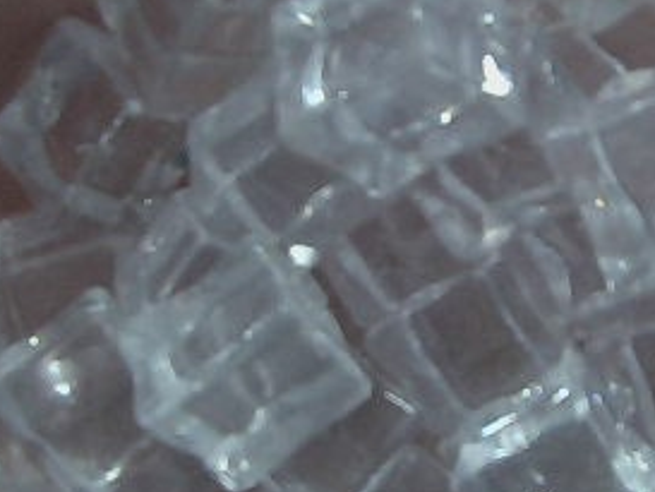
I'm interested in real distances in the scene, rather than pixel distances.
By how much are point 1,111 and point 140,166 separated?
22mm

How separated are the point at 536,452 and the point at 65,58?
86 mm

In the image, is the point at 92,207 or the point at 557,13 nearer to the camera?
the point at 557,13

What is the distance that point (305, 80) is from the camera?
0.148 m

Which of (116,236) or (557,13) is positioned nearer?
(557,13)

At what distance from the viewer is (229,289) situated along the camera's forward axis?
0.149 metres

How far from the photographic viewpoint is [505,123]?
143 mm

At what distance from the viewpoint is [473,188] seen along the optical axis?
0.150m

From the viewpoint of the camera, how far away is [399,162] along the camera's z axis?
5.76 inches

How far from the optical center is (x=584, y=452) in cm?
14.9

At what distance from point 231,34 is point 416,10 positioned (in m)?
0.028

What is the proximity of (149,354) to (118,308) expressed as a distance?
0.035 feet

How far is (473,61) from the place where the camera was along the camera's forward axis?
0.142 m

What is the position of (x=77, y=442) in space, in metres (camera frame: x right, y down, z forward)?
(-0.034, 0.027, 0.158)

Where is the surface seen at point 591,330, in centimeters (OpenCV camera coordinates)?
(3.6, 1.2, 14.9)

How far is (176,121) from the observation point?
0.164m

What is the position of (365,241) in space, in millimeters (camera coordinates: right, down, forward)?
(5, -1, 152)

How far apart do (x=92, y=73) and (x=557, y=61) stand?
66 millimetres

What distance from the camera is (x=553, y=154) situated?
145mm

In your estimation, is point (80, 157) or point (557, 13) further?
point (80, 157)
